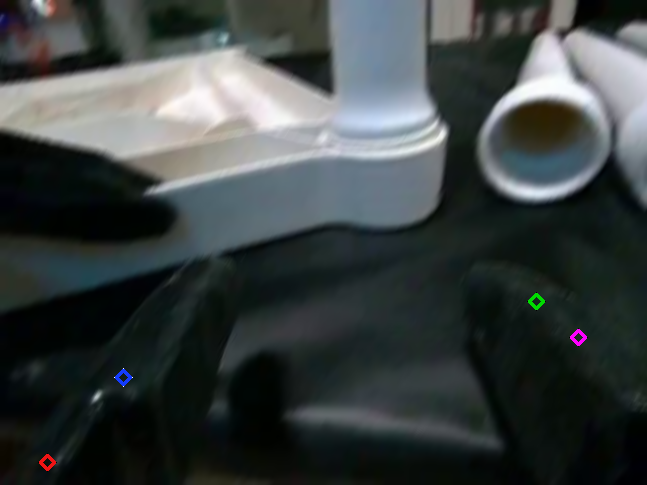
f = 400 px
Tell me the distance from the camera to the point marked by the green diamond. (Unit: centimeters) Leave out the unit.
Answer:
7.5
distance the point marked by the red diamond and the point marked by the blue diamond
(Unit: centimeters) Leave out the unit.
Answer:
1.3
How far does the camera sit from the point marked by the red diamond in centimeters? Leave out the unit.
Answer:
5.1
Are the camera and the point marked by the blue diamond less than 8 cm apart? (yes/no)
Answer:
yes
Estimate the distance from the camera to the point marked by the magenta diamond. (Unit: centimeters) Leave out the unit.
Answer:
6.5
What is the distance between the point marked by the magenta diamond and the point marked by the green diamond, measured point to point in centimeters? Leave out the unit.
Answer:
1.1
